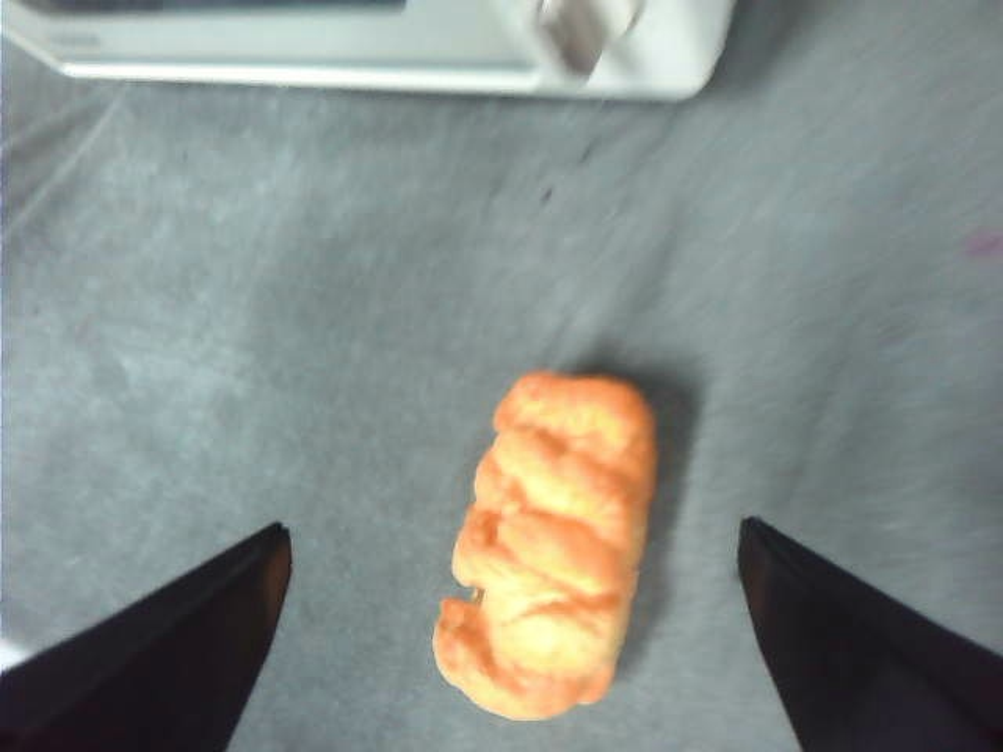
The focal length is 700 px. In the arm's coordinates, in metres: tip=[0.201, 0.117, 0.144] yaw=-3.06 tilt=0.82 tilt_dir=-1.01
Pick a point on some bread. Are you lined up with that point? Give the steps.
Bread: pixel (554, 541)
Where the gripper would land if it went straight down: (681, 581)
Gap right in the image: about -0.025 m
Gap up in the image: about 0.009 m
Image right, in the arm's axes = (cos(yaw), sin(yaw)) = (cos(-3.06), sin(-3.06)) = (-0.997, -0.082)
Image up, in the arm's axes = (-sin(yaw), cos(yaw)) = (0.082, -0.997)
Move = gap right * image right + gap up * image up = -0.025 * (-0.997, -0.082) + 0.009 * (0.082, -0.997) = (0.026, -0.007) m
Target = tip + move = (0.201, 0.117) + (0.026, -0.007) = (0.227, 0.110) m
Length of the move = sqrt(0.026^2 + (-0.007)^2) = 0.027 m
Lined up (within 0.02 m)? 0.027 >= 0.02, so no
